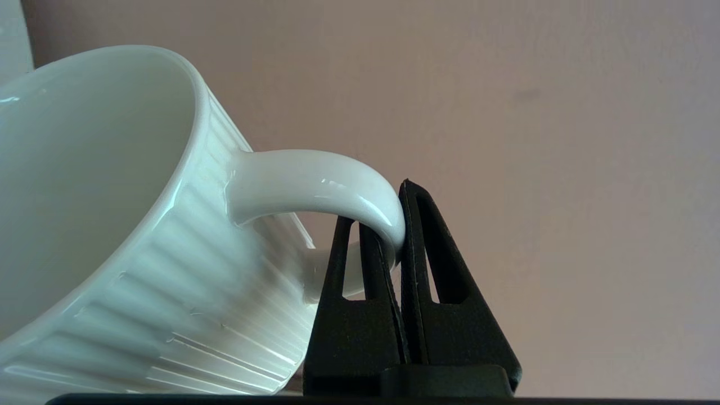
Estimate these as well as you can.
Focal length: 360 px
- what is distance between the spot at pixel (130,190) and the spot at pixel (56,34)
(in cm)
= 23.0
- Please estimate how far the spot at pixel (81,232) lies from the spot at pixel (273,111). (in cm)
= 17.5
- How far is it from the spot at pixel (259,26) over to the spot at pixel (271,36)? (in cm)
= 1.1
- Relative to the camera, is the spot at pixel (259,26) nearer than the spot at pixel (109,189)? Return a boolean.
= false
- depth check: the spot at pixel (273,111) beyond the spot at pixel (81,232)? Return a boolean.
= true
- the camera and the spot at pixel (271,36) more than 61 cm apart? Return a boolean.
= false
- Is the spot at pixel (130,190) or is the spot at pixel (56,34) the farther one from the camera?
= spot at pixel (56,34)
